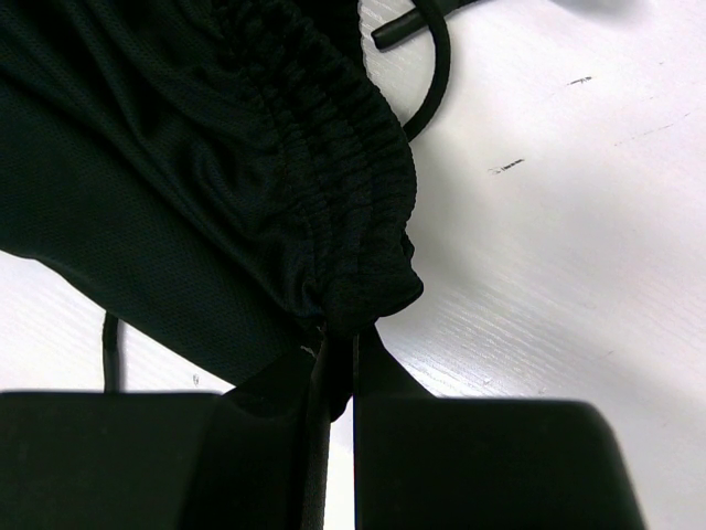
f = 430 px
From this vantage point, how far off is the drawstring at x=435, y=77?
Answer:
15.0cm or so.
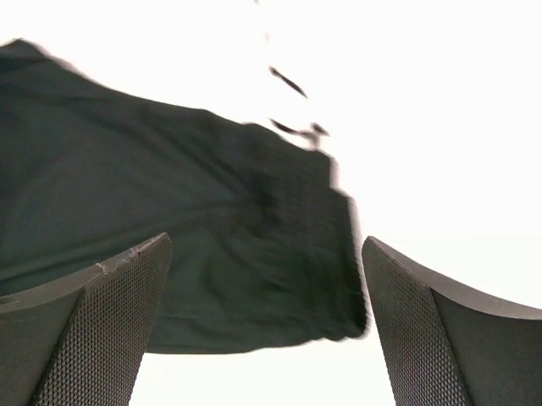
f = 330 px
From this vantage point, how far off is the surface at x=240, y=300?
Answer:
29.8cm or so.
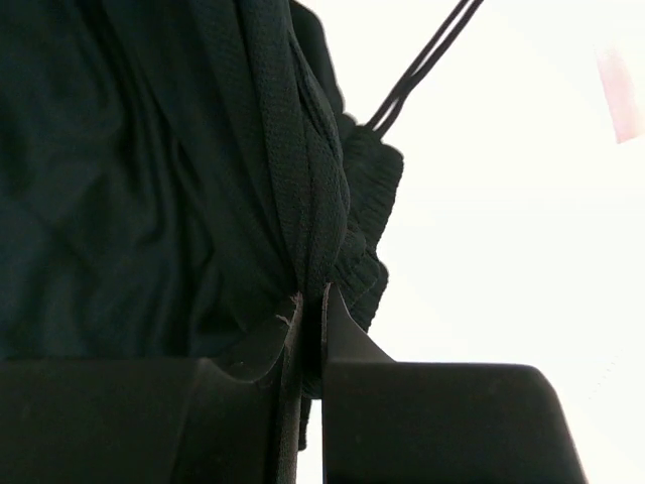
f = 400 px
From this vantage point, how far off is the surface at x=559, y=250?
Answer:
40.2cm or so.
